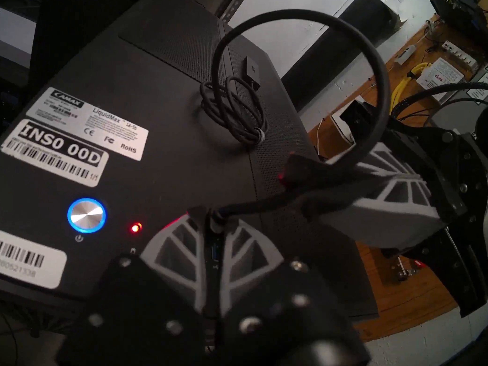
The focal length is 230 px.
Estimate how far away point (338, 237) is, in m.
0.228
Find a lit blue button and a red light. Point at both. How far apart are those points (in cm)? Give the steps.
Lit blue button: pixel (86, 215), depth ≈ 10.2 cm
Red light: pixel (136, 228), depth ≈ 11.3 cm
Offset across the image ≈ 2.3 cm
Depth offset = 11.3 - 10.2 = 1.1 cm
Total distance = √(offset across the image² + depth offset²) = √(2.3² + 1.1²) = 2.5 cm
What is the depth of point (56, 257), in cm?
8.4
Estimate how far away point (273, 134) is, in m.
0.292
